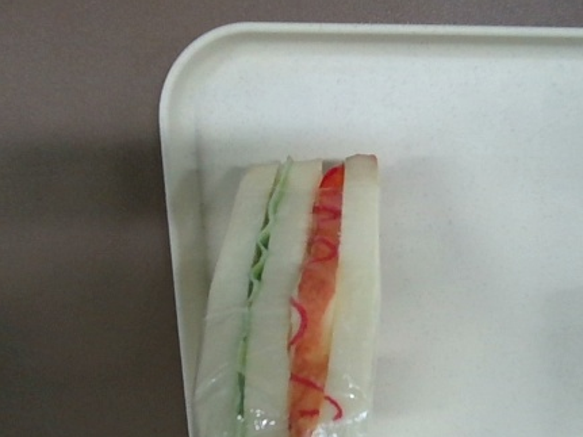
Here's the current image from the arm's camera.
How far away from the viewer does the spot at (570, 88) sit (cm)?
20.5 cm
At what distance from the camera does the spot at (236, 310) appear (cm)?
13.6 cm
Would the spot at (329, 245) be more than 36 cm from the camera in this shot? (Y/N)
N
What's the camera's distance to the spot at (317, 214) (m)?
0.157 m
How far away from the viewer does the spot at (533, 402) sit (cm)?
22.7 cm
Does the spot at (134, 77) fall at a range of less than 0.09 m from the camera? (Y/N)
N
